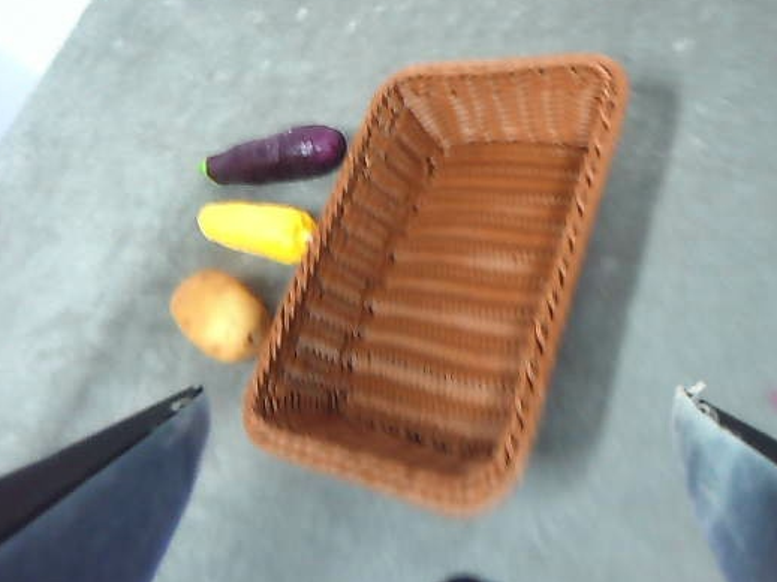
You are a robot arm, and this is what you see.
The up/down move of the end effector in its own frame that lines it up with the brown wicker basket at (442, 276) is 101 millimeters down.
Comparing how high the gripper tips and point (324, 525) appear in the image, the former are higher.
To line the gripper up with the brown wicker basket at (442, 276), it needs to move 10 millimeters to the left.
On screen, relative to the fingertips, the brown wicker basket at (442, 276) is higher.
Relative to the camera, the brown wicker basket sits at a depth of 476 millimeters.
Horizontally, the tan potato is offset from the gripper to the left.
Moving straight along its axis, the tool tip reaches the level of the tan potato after 341 millimeters.
